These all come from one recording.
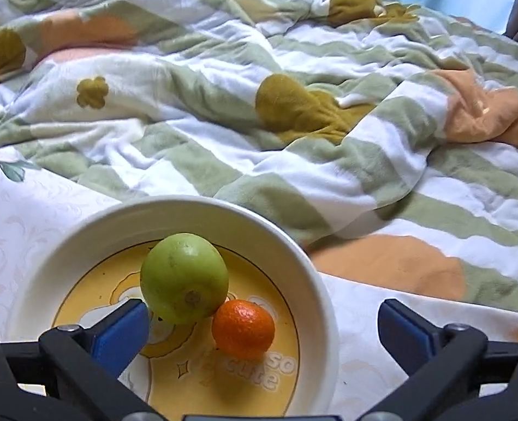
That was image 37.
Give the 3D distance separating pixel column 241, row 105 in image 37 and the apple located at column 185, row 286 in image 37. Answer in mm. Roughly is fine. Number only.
455
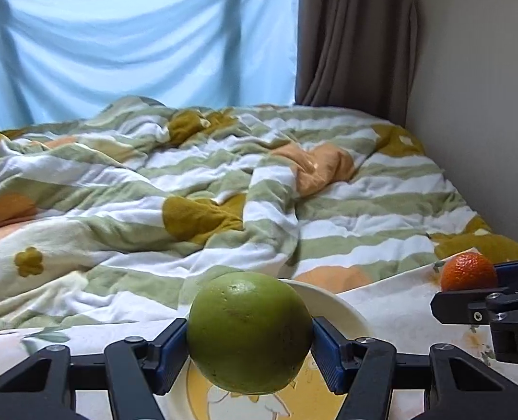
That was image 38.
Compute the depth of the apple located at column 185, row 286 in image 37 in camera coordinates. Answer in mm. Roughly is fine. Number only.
218
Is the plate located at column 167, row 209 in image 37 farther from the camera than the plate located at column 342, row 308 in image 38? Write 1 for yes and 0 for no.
0
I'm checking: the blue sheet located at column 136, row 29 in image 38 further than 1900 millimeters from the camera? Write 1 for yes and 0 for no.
0
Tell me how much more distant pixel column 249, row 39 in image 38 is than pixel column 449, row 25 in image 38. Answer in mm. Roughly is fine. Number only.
368
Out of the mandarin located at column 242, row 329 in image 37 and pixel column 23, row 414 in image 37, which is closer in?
pixel column 23, row 414 in image 37
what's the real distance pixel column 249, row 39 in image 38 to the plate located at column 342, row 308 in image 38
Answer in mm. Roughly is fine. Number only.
1264
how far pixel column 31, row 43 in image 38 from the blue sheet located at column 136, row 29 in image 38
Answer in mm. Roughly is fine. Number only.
435
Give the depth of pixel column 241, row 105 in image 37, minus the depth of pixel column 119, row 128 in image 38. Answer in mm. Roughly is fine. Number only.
-418
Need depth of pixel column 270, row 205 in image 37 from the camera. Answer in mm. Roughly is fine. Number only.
466
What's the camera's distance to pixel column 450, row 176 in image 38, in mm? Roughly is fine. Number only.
1099
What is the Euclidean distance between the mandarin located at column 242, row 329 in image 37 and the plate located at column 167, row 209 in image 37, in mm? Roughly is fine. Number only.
101
